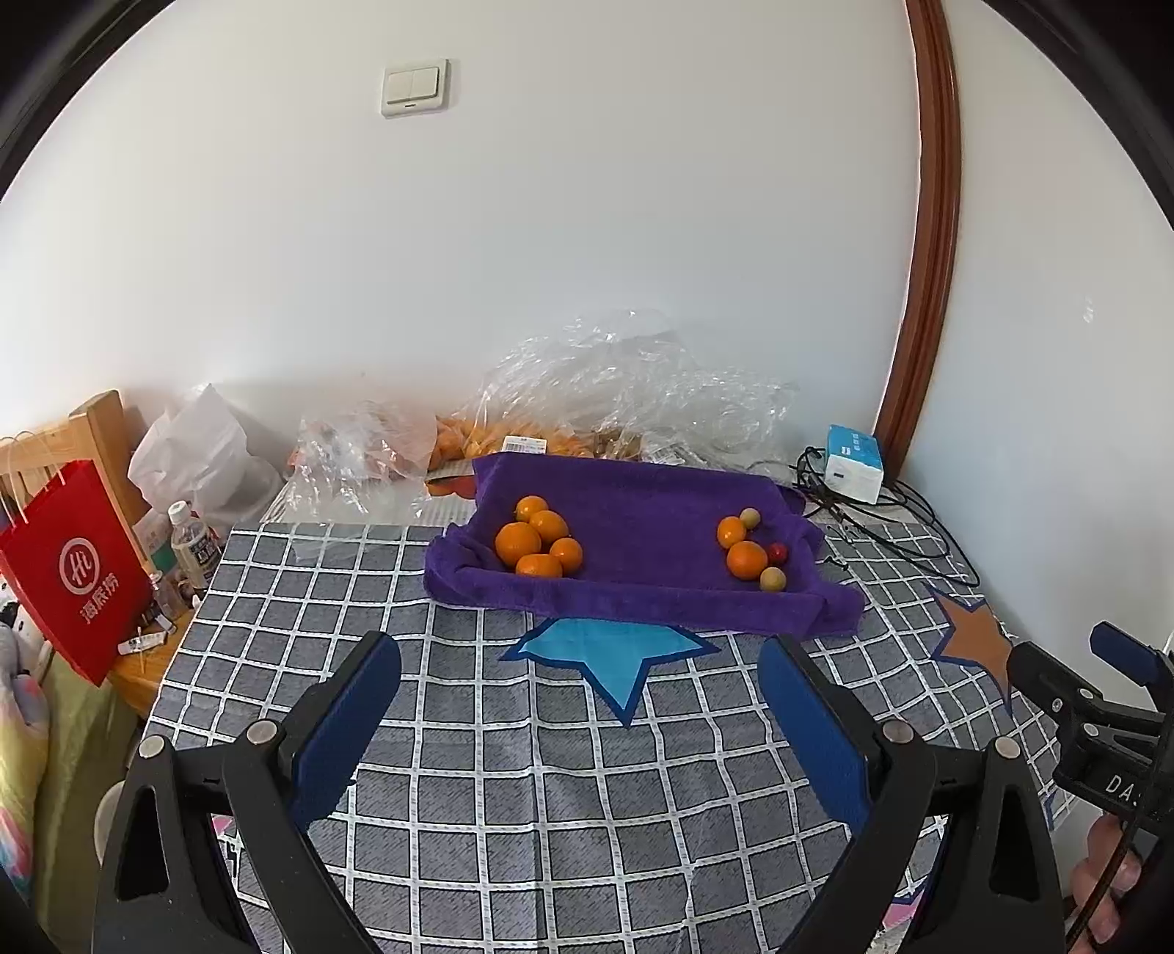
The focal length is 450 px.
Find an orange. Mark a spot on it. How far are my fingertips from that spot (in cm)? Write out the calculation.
Where the fingertips would meet: pixel (579, 627), depth ≈ 13.1 cm
Orange: pixel (515, 541), depth ≈ 40.4 cm
Ahead = object depth − fingertip depth = 40.4 − 13.1 = 27.3 cm
Right of the fingertips ≈ -5.8 cm
Down from the fingertips ≈ -0.6 cm
Straight-line distance = √(ahead² + right² + down²) = √(27.3² + (-5.8)² + (-0.6)²) = 27.9 cm
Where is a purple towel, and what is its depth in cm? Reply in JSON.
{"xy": [642, 521], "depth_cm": 49.1}
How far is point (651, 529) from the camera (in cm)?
48.1
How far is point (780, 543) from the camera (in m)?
0.457
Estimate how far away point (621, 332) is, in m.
0.589
